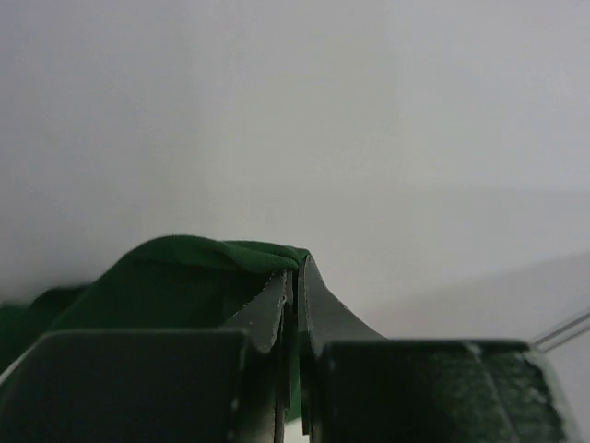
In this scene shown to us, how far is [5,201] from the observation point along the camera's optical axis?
0.44 metres

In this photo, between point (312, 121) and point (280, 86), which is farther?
point (312, 121)

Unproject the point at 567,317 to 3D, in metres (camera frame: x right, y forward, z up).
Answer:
(0.556, 0.742, -0.196)

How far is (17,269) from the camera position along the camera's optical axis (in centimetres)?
50.6

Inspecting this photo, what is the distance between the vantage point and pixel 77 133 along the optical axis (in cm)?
39.3

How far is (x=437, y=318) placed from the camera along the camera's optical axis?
698mm

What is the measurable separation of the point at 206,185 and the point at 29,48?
0.705 ft

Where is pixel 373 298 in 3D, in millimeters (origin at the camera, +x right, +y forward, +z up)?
(130, 637, -134)

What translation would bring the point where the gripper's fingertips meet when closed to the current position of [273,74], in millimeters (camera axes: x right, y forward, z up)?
(-26, 229, 174)

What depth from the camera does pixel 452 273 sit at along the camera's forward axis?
618 millimetres

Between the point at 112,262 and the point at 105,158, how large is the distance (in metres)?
0.17

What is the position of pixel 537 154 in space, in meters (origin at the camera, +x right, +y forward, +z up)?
(0.321, 0.482, 0.092)

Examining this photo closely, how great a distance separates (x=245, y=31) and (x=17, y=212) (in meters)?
0.36

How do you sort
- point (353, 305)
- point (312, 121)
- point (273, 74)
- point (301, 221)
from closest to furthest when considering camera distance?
point (273, 74) < point (312, 121) < point (301, 221) < point (353, 305)

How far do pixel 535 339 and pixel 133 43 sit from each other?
2.997 feet

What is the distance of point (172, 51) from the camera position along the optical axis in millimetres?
353

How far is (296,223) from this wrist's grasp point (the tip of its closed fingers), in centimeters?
36.1

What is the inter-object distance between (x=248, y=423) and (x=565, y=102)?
54.6 cm

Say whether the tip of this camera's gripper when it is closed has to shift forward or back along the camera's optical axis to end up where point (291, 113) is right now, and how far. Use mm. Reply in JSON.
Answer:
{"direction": "forward", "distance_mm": 259}

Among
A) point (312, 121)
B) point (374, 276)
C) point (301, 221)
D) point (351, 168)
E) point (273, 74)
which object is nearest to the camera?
point (273, 74)

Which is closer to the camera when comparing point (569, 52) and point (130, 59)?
point (130, 59)

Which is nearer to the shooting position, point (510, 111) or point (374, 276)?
point (510, 111)

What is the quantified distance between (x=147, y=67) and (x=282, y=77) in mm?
136

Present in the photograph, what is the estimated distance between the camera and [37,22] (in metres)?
0.33

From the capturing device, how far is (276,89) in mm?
389

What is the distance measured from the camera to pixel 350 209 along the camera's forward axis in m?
0.50

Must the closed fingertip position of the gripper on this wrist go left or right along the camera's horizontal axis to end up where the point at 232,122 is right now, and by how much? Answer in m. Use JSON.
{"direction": "left", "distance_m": 0.074}
